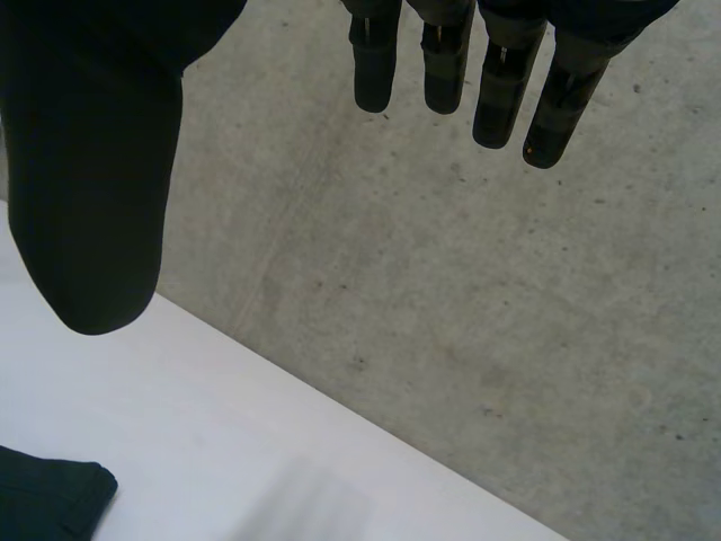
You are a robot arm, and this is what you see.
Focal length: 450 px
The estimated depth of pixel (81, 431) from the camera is 0.400 m.
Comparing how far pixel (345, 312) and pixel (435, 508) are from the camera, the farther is pixel (345, 312).
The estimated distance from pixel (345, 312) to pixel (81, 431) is 0.383 m.
